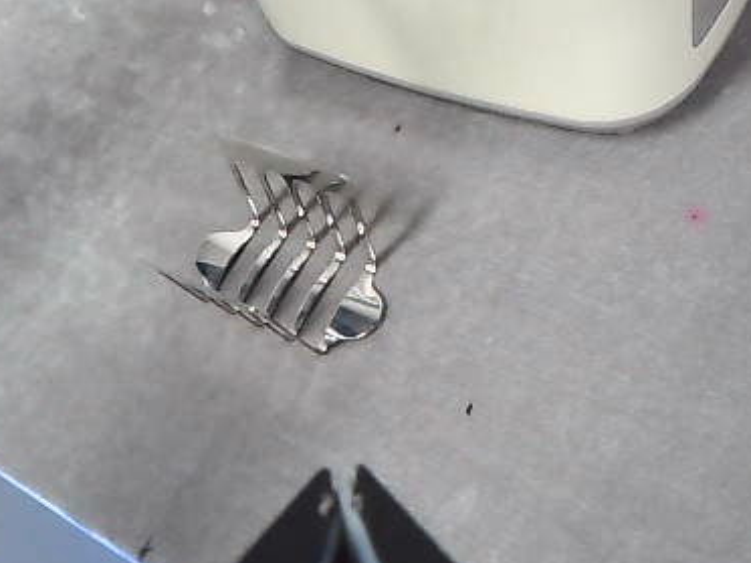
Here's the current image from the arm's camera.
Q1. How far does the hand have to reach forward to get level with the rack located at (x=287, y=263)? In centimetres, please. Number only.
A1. 34.3

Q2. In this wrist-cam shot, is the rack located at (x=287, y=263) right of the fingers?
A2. No

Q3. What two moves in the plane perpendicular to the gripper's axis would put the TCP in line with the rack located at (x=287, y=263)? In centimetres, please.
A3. 2.9 left, 7.2 down

